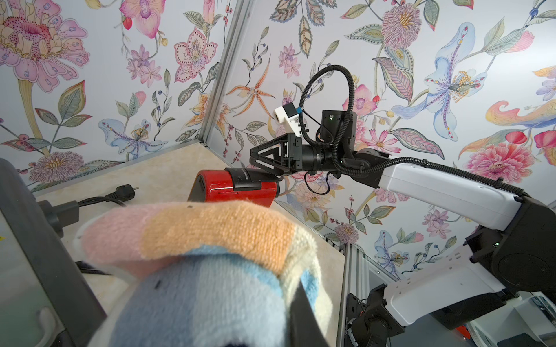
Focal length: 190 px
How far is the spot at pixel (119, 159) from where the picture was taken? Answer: 56.9 centimeters
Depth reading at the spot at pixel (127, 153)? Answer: 58.2 centimeters
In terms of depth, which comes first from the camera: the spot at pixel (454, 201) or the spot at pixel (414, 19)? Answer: the spot at pixel (454, 201)
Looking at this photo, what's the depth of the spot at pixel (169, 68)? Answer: 54.3 centimeters
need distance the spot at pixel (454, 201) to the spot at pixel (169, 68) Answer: 70.2 centimeters
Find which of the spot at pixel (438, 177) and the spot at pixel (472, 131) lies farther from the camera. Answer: the spot at pixel (472, 131)
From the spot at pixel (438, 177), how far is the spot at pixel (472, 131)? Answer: 36.3 centimeters
